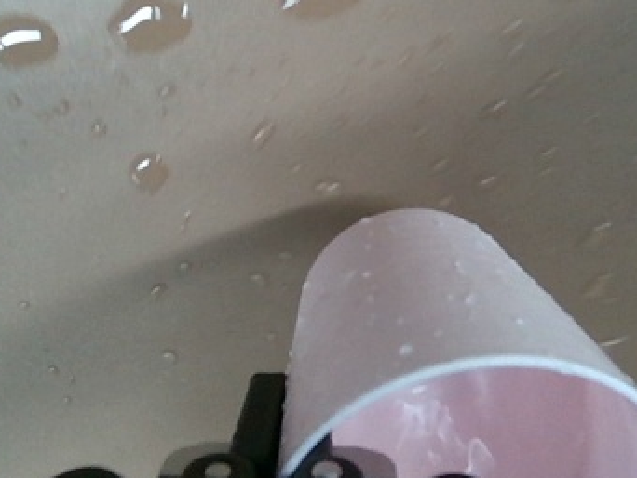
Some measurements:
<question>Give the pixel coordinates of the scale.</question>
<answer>I don't see the scale anywhere in the frame.</answer>
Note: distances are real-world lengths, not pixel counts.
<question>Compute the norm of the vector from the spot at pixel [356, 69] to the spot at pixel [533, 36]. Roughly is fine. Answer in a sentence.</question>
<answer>The estimated distance from the spot at pixel [533, 36] to the spot at pixel [356, 69] is 50 millimeters.</answer>
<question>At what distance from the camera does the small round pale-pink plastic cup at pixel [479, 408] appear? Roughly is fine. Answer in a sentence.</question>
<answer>The small round pale-pink plastic cup at pixel [479, 408] lies at roughly 194 millimeters from the camera.</answer>
